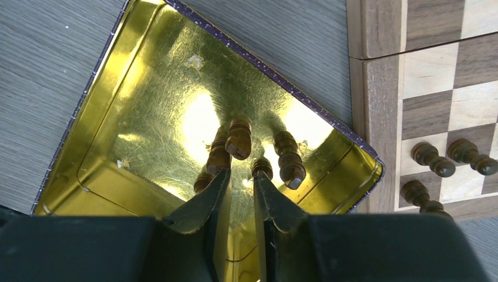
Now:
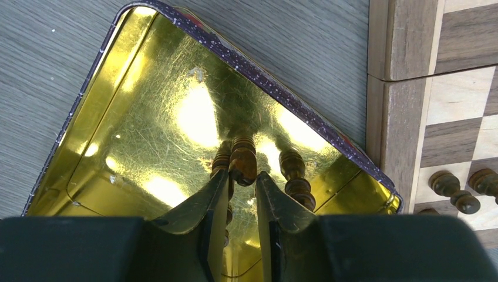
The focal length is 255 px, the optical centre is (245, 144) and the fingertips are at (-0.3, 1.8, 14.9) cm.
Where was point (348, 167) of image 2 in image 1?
[338, 146]
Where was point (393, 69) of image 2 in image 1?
[369, 48]
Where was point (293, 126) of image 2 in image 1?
[285, 108]
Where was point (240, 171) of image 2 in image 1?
[236, 146]
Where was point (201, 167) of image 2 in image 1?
[201, 149]
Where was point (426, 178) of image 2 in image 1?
[408, 150]
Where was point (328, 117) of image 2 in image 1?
[316, 98]
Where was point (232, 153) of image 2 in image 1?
[229, 133]
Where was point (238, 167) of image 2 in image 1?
[234, 143]
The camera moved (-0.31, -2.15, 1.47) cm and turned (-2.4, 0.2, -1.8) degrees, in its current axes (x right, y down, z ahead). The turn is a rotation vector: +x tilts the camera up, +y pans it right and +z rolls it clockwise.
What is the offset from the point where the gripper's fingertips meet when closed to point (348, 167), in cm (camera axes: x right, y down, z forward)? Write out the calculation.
Match in image 1: (338, 146)
Lens distortion: small
Without the rotation = (338, 146) rotated by (2.4, -0.2, 1.8) degrees = (337, 138)
Parallax in y = 138 - 167 = -29 px
Pixels from centre = 138 - 144 = -6 px
Depth = (focal length * move down - pixels from centre * move ahead) / parallax = (255 * (-2.15) - (-6) * 1.47) / (-29) = (-548.25 - (-8.82)) / (-29) = -539.43 / (-29) = 18.6 cm
Right of the camera = (x - centre x) * depth / focal length = (348 - 245) * 18.6 / 255 = 7.5 cm
Down from the camera = (y - centre y) * depth / focal length = (167 - 144) * 18.6 / 255 = 1.7 cm
From the fingertips = (right, down, depth) - fingertips = (7.5, 1.7, 18.6) - (-0.3, 1.8, 14.9) = (7.8, -0.1, 3.7) cm
Is that point where the fingertips would close? no
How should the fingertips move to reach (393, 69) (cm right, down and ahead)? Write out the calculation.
Match in image 1: (369, 48)
Lens distortion: small
Without the rotation = (369, 48) rotated by (2.4, -0.2, 1.8) degrees = (373, 40)
Parallax in y = 40 - 69 = -29 px
Pixels from centre = 40 - 144 = -104 px
Depth = (focal length * move down - pixels from centre * move ahead) / parallax = (255 * (-2.15) - (-104) * 1.47) / (-29) = (-548.25 - (-152.88)) / (-29) = -395.37 / (-29) = 13.6 cm
Right of the camera = (x - centre x) * depth / focal length = (393 - 245) * 13.6 / 255 = 7.9 cm
Down from the camera = (y - centre y) * depth / focal length = (69 - 144) * 13.6 / 255 = -4.0 cm
From the fingertips = (right, down, depth) - fingertips = (7.9, -4.0, 13.6) - (-0.3, 1.8, 14.9) = (8.2, -5.8, -1.3) cm
Is that point where the fingertips would close? no
